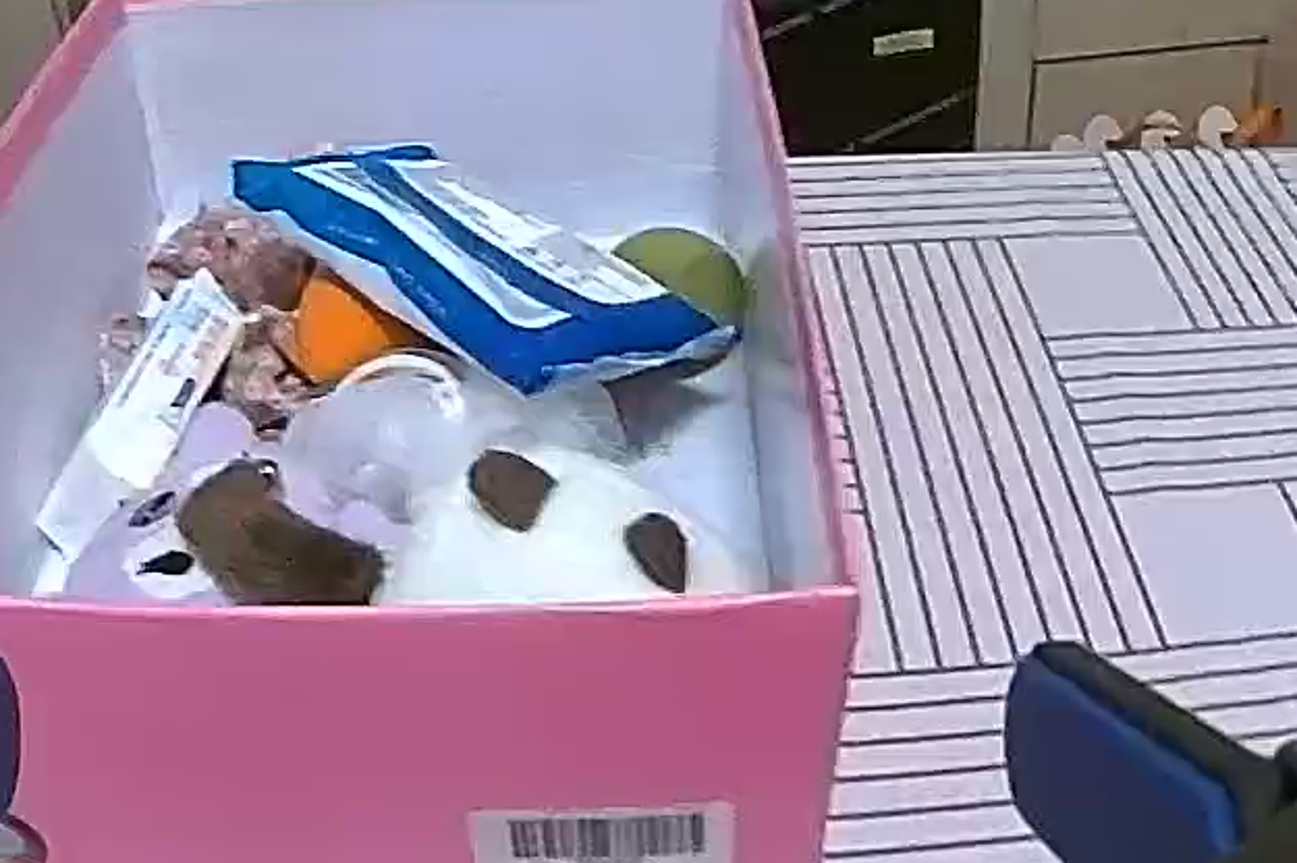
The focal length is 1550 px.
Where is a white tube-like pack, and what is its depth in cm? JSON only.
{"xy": [148, 407], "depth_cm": 40.0}
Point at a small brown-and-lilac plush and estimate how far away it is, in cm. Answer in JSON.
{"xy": [252, 552], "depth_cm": 33.6}
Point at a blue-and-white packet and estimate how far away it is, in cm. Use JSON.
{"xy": [480, 272], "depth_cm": 39.6}
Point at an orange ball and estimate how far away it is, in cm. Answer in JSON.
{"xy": [345, 324], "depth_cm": 42.1}
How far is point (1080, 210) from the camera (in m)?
0.52
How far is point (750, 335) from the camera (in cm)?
41.7
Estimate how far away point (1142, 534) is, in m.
0.39
